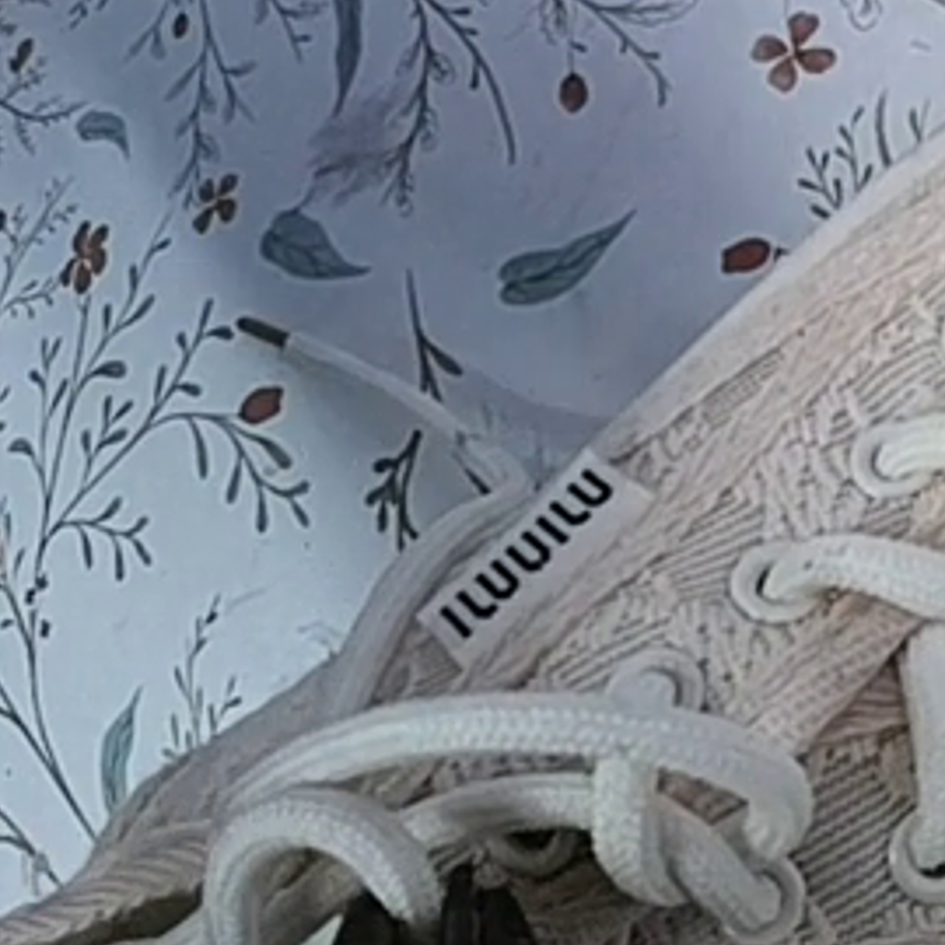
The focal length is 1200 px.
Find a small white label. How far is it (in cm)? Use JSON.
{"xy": [589, 505], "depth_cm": 11.6}
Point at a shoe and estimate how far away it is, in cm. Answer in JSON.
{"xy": [922, 813], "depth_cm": 8.5}
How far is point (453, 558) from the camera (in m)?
0.121
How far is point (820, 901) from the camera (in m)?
0.088
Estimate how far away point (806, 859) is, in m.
0.090
